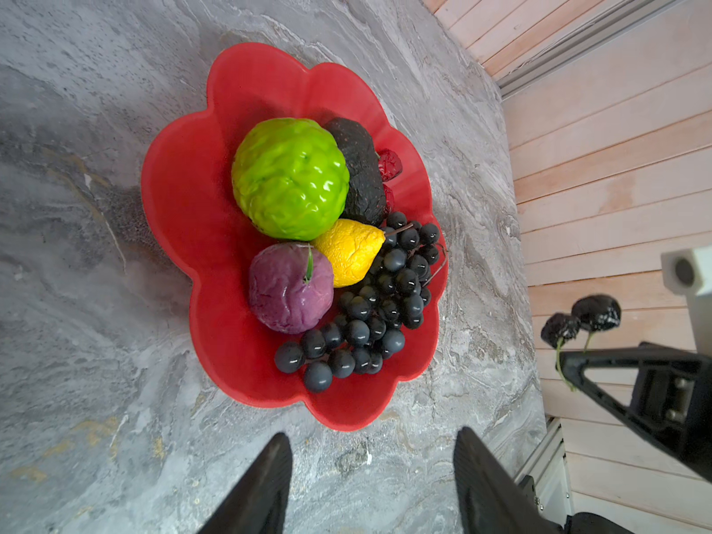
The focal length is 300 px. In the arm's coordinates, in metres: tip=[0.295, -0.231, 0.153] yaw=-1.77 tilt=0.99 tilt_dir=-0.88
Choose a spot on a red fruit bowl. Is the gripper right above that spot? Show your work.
Red fruit bowl: pixel (260, 86)
Where the gripper would land: (215, 402)
Gap right in the image ≈ -0.008 m (as if seen from straight overhead; perspective puts the point's pixel right of the landing spot)
Gap up in the image ≈ 0.189 m
Image right, in the arm's axes = (cos(yaw), sin(yaw)) = (cos(-1.77), sin(-1.77)) = (-0.198, -0.980)
Image up, in the arm's axes = (-sin(yaw), cos(yaw)) = (0.980, -0.198)
Move = gap right · image right + gap up · image up = -0.008 · (-0.198, -0.980) + 0.189 · (0.980, -0.198) = (0.187, -0.030) m
Goal = tip + move = (0.295, -0.231) + (0.187, -0.030) = (0.482, -0.261) m
Length of the move = √(0.187² + (-0.030)²) = 0.189 m
Lined up (within 0.02 m)? 0.189 ≥ 0.02, so no
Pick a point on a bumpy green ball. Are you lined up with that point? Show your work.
Bumpy green ball: pixel (290, 171)
Where the gripper would land: (215, 402)
Gap right in the image ≈ 0.002 m
Gap up in the image ≈ 0.122 m
Image right, in the arm's axes = (cos(yaw), sin(yaw)) = (cos(-1.77), sin(-1.77)) = (-0.198, -0.980)
Image up, in the arm's axes = (-sin(yaw), cos(yaw)) = (0.980, -0.198)
Move = gap right · image right + gap up · image up = 0.002 · (-0.198, -0.980) + 0.122 · (0.980, -0.198) = (0.119, -0.026) m
Goal = tip + move = (0.295, -0.231) + (0.119, -0.026) = (0.414, -0.257) m
Length of the move = √(0.119² + (-0.026)²) = 0.122 m
Lined up (within 0.02 m)? 0.122 ≥ 0.02, so no
